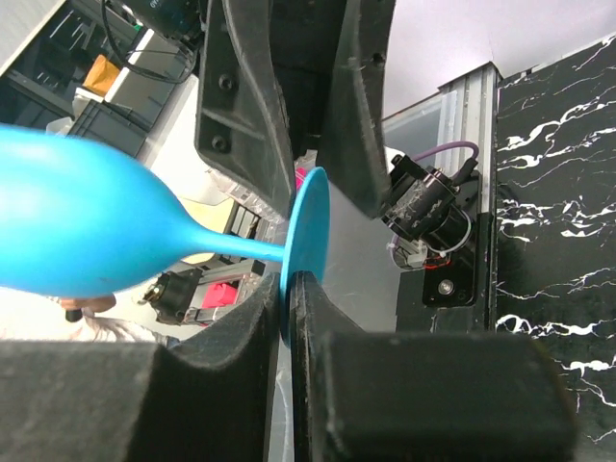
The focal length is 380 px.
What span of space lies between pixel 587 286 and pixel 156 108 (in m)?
2.358

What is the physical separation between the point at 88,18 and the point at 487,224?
122.35 inches

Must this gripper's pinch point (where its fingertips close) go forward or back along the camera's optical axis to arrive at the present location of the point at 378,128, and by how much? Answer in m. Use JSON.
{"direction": "forward", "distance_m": 0.025}

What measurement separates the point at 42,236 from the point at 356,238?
0.559 meters

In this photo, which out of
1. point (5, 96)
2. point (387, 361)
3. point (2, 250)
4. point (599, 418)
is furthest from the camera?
point (5, 96)

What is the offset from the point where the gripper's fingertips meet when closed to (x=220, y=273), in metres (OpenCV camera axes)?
(-0.211, 0.081, 0.797)

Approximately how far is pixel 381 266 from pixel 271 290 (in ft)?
1.574

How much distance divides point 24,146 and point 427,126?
62.9 cm

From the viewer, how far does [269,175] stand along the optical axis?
15.5 centimetres

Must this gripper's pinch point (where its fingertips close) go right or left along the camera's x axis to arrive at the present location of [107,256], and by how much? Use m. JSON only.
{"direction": "left", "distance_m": 0.068}

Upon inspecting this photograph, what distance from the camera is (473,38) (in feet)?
1.896

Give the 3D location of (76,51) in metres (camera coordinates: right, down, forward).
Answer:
(-1.569, -1.237, 2.529)

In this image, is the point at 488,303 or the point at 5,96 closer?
the point at 488,303

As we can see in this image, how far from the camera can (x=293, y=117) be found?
209 millimetres

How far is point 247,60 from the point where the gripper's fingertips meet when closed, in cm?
9.0

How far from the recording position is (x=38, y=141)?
14.3 cm

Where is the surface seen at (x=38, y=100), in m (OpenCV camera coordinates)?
(-1.731, -0.857, 2.393)

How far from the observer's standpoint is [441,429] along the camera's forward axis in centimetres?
2.9

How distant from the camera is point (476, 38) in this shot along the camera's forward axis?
0.578 m

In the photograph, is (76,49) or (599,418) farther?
(76,49)

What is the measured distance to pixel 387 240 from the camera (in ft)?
1.979

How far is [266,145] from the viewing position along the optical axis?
156 mm

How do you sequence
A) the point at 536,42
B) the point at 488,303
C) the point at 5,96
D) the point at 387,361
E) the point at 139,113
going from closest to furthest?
1. the point at 387,361
2. the point at 488,303
3. the point at 536,42
4. the point at 139,113
5. the point at 5,96

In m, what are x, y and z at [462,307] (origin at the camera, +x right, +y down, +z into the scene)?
(0.184, 0.087, 0.452)

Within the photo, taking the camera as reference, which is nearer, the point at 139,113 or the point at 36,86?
the point at 139,113

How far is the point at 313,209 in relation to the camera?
0.158 m

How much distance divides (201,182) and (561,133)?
2164mm
